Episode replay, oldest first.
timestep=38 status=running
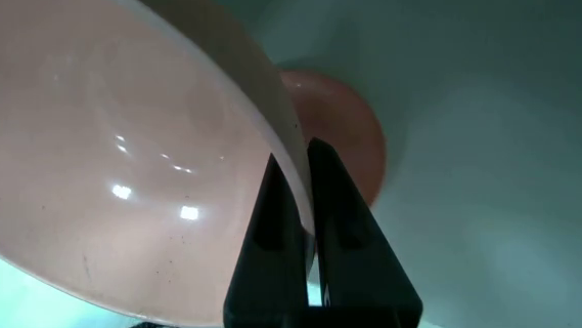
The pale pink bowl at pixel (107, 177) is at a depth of 6.2 inches.
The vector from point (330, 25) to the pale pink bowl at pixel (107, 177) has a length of 8.9 inches.
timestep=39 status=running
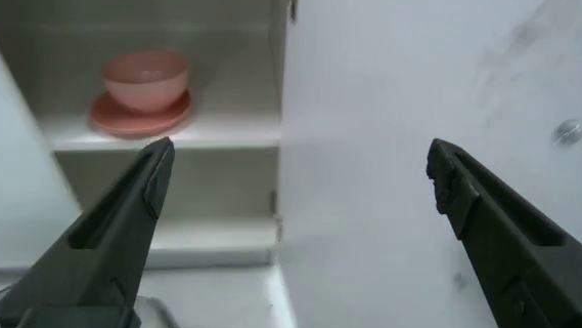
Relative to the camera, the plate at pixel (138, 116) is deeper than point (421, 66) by 13.6 inches.
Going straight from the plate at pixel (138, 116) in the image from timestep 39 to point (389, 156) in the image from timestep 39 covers 17.3 inches.
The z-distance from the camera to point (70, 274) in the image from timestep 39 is 2.6 inches.
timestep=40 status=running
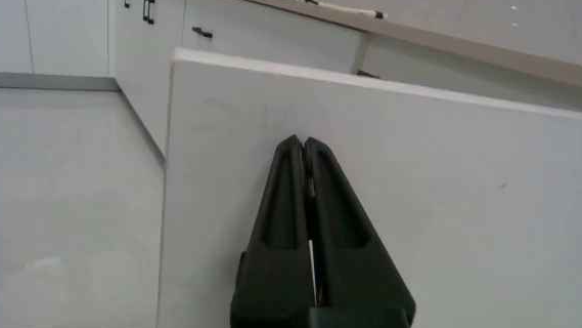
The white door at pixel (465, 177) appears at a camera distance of 5.7 inches.
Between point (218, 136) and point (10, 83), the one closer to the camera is point (218, 136).
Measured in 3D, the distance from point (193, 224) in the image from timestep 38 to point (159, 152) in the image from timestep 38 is 1.5 inches.
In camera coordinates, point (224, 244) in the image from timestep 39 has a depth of 27.7 inches.
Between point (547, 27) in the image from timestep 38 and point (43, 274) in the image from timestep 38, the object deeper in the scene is point (547, 27) in the image from timestep 38.
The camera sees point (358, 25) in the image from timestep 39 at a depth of 9.8 inches.
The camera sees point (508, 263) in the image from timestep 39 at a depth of 3.2 inches.
